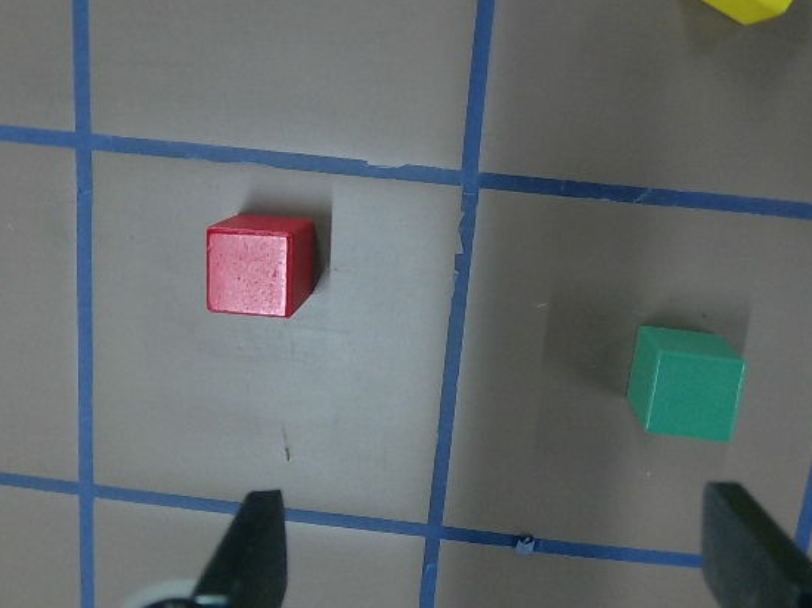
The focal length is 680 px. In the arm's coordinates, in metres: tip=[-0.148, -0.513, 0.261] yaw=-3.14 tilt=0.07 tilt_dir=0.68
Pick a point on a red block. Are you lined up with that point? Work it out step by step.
Red block: at (262, 254)
Spot straight below the gripper: (480, 282)
Offset right in the image ≈ -0.118 m
Offset up in the image ≈ 0.028 m
Image right, in the arm's axes = (cos(yaw), sin(yaw)) = (cos(-3.14), sin(-3.14)) = (-1.000, -0.002)
Image up, in the arm's axes = (-sin(yaw), cos(yaw)) = (0.002, -1.000)
Move = offset right × image right + offset up × image up = -0.118 × (-1.000, -0.002) + 0.028 × (0.002, -1.000) = (0.118, -0.028) m
New position = tip + move = (-0.148, -0.513) + (0.118, -0.028) = (-0.030, -0.541) m
Length of the move = √(0.118² + (-0.028)²) = 0.121 m
Lined up (within 0.02 m)? 0.121 ≥ 0.02, so no
